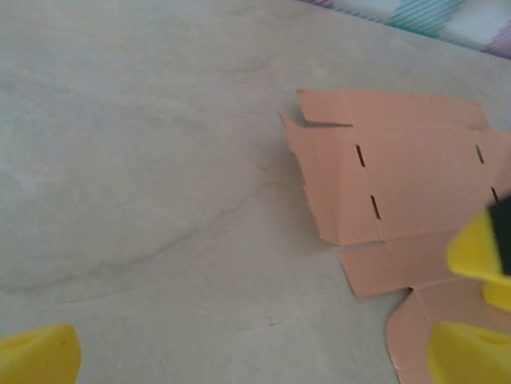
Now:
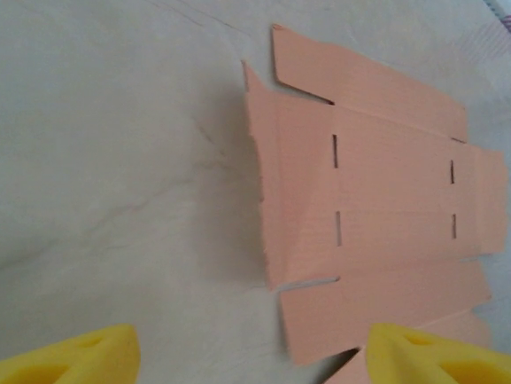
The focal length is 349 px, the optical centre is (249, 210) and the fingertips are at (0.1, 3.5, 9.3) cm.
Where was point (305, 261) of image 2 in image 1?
[352, 231]
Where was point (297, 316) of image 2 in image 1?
[355, 267]
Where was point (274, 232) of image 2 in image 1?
[323, 214]
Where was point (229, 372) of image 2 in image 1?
[314, 303]
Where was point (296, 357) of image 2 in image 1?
[358, 293]
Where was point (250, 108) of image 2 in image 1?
[288, 138]
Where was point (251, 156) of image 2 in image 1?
[295, 165]
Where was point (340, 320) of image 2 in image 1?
[394, 270]
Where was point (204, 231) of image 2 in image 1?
[273, 220]
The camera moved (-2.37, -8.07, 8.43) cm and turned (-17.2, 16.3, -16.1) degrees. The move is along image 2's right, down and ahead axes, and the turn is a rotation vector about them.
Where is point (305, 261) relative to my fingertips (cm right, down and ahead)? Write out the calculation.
Same point in image 1: (352, 231)
Lens distortion: small
Without the rotation = (352, 231) rotated by (17.2, -16.3, 16.1) degrees = (256, 140)
Parallax in y = 140 - 261 = -121 px
Pixels from centre = 140 - 210 = -70 px
Depth = (focal length * move down - pixels from centre * move ahead) / parallax = (349 * (-8.07) - (-70) * 8.43) / (-121) = (-2816.43 - (-590.1)) / (-121) = -2226.33 / (-121) = 18.4 cm
Right of the camera = (x - centre x) * depth / focal length = (305 - 249) * 18.4 / 349 = 3.0 cm
Down from the camera = (y - centre y) * depth / focal length = (261 - 210) * 18.4 / 349 = 2.7 cm
Offset = (right, down, depth) - fingertips = (3.0, 2.7, 18.4) - (0.1, 3.5, 9.3) = (2.9, -0.8, 9.1) cm
Between the fingers? no
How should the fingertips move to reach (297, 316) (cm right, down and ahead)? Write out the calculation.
Same point in image 1: (355, 267)
Lens distortion: small
Without the rotation = (355, 267) rotated by (17.2, -16.3, 16.1) degrees = (248, 174)
Parallax in y = 174 - 316 = -142 px
Pixels from centre = 174 - 210 = -36 px
Depth = (focal length * move down - pixels from centre * move ahead) / parallax = (349 * (-8.07) - (-36) * 8.43) / (-142) = (-2816.43 - (-303.48)) / (-142) = -2512.95 / (-142) = 17.7 cm
Right of the camera = (x - centre x) * depth / focal length = (297 - 249) * 17.7 / 349 = 2.4 cm
Down from the camera = (y - centre y) * depth / focal length = (316 - 210) * 17.7 / 349 = 5.4 cm
Offset = (right, down, depth) - fingertips = (2.4, 5.4, 17.7) - (0.1, 3.5, 9.3) = (2.3, 1.9, 8.4) cm
Between the fingers? no
